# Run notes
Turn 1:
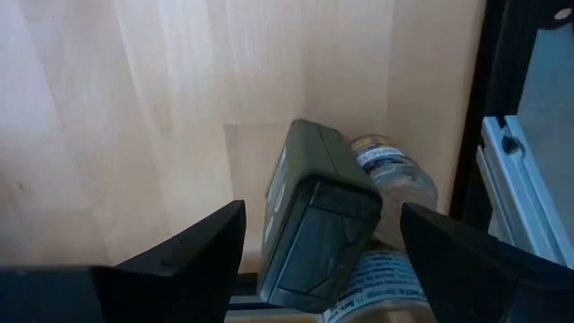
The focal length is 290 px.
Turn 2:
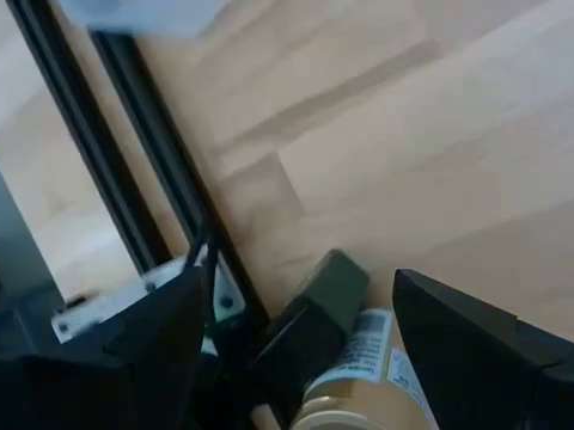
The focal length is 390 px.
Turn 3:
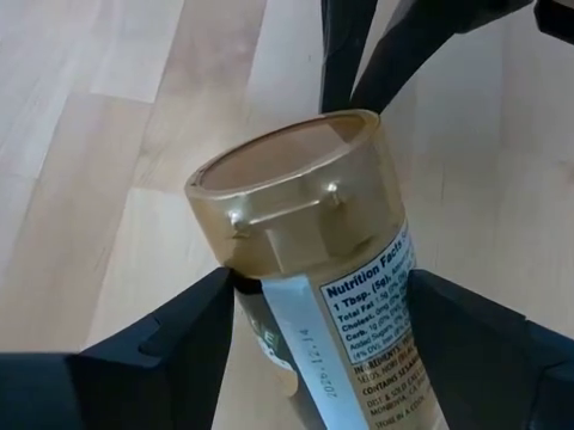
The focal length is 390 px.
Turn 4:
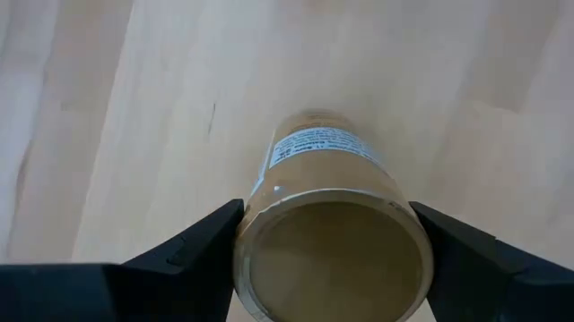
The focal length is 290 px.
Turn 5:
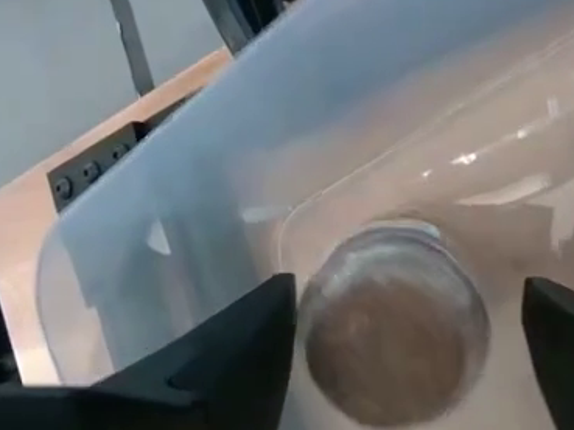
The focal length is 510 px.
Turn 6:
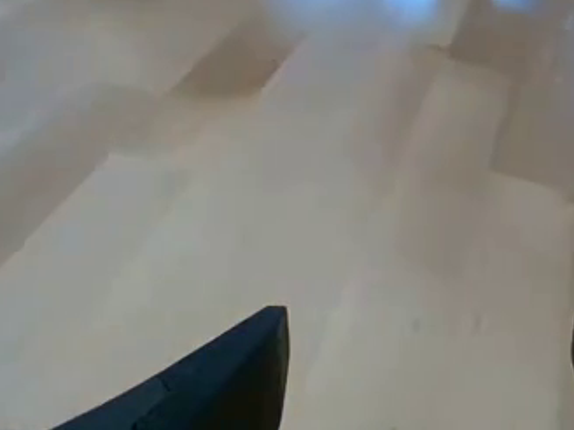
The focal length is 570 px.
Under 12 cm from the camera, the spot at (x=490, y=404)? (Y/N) N
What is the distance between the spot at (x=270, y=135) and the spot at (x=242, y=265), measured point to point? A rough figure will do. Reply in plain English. I get 9 cm.
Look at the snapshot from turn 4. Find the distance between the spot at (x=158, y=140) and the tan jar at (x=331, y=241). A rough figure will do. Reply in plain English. Roughly 17 cm.
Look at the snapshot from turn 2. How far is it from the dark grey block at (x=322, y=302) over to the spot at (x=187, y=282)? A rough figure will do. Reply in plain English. The distance is about 11 cm.
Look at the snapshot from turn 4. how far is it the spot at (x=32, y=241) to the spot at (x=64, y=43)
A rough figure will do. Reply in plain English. Looks like 15 cm.
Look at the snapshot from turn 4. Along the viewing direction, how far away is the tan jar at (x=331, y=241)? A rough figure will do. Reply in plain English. The depth is 9 cm.
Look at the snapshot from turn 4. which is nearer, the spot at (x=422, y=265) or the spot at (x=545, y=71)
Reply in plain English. Pretty sure it's the spot at (x=422, y=265).
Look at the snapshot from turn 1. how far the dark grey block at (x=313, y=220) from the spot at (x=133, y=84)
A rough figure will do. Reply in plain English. Estimated: 13 cm.
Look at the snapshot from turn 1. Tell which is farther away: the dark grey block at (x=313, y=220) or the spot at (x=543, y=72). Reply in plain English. I'd go with the spot at (x=543, y=72).
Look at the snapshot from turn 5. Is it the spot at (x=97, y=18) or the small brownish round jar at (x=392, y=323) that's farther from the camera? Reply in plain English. Looks like the spot at (x=97, y=18).
